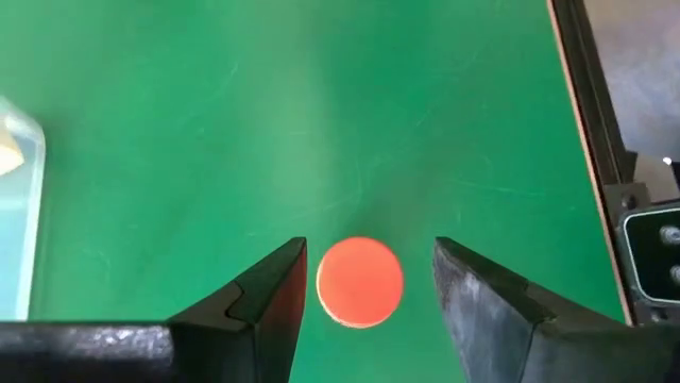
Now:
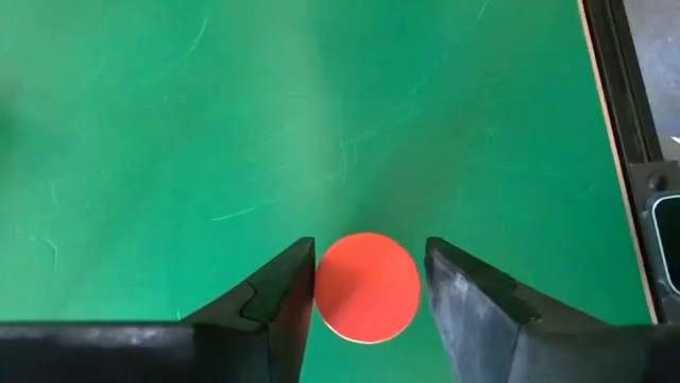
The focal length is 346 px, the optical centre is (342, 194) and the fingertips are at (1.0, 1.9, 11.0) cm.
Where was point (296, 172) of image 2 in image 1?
[314, 194]
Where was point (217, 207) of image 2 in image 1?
[247, 225]
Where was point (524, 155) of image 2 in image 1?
[513, 178]
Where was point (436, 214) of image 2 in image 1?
[433, 228]
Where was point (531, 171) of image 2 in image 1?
[520, 192]
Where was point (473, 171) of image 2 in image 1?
[467, 192]
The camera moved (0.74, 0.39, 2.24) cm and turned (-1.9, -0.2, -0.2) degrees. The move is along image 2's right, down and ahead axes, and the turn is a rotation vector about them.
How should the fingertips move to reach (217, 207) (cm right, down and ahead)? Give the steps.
Match in image 1: (247, 225)
Lens distortion: small
Corrected for the turn = (247, 225) rotated by (1.9, 0.2, 0.2) degrees = (248, 213)
Shift in x = 248 - 217 = 31 px
Pixels from centre = 248 - 342 = -94 px
Depth = (focal length · move right - pixels from centre · move ahead) / shift = (346 · 0.74 - (-94) · 2.24) / 31 = (256.04 - (-210.56)) / 31 = 466.6 / 31 = 15.1 cm
Right of the camera = (x - centre x) · depth / focal length = (217 - 342) · 15.1 / 346 = -5.5 cm
Down from the camera = (y - centre y) · depth / focal length = (207 - 194) · 15.1 / 346 = 0.6 cm
Offset = (right, down, depth) - fingertips = (-5.5, 0.6, 15.1) - (1.0, 1.9, 11.0) = (-6.5, -1.3, 4.1) cm
Between the fingers? no
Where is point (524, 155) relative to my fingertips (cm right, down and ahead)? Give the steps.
Match in image 1: (513, 178)
Lens distortion: small
Corrected for the turn = (513, 178) rotated by (1.9, 0.2, 0.2) degrees = (515, 167)
Shift in y = 167 - 155 = 12 px
Pixels from centre = 167 - 194 = -27 px
Depth = (focal length · move down - pixels from centre · move ahead) / shift = (346 · 0.39 - (-27) · 2.24) / 12 = (134.94 - (-60.48)) / 12 = 195.42 / 12 = 16.3 cm
Right of the camera = (x - centre x) · depth / focal length = (524 - 342) · 16.3 / 346 = 8.6 cm
Down from the camera = (y - centre y) · depth / focal length = (155 - 194) · 16.3 / 346 = -1.8 cm
Offset = (right, down, depth) - fingertips = (8.6, -1.8, 16.3) - (1.0, 1.9, 11.0) = (7.6, -3.7, 5.3) cm
Between the fingers? no
